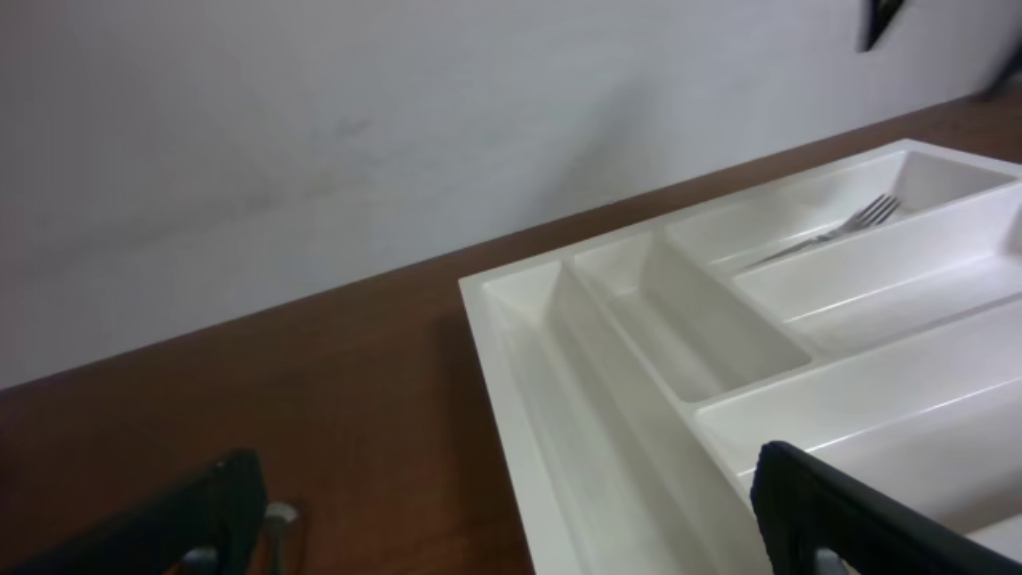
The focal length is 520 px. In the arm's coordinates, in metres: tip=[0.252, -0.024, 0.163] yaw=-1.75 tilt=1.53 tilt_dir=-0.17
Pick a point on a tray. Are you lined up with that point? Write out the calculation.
Tray: at (673, 353)
Going straight down, the gripper lands: below the picture
Gap right in the picture: about 0.079 m
Gap up in the picture: about 0.240 m
Picture right, in the arm's axes = (cos(yaw), sin(yaw)) = (cos(-1.75), sin(-1.75)) = (-0.178, -0.984)
Picture up, in the arm's axes = (-sin(yaw), cos(yaw)) = (0.984, -0.178)
Move = gap right * picture right + gap up * picture up = 0.079 * (-0.178, -0.984) + 0.240 * (0.984, -0.178) = (0.222, -0.120) m
Target = tip + move = (0.252, -0.024) + (0.222, -0.120) = (0.474, -0.144) m
Length of the move = sqrt(0.222^2 + (-0.120)^2) = 0.252 m
Lined up (within 0.02 m)? 0.252 >= 0.02, so no
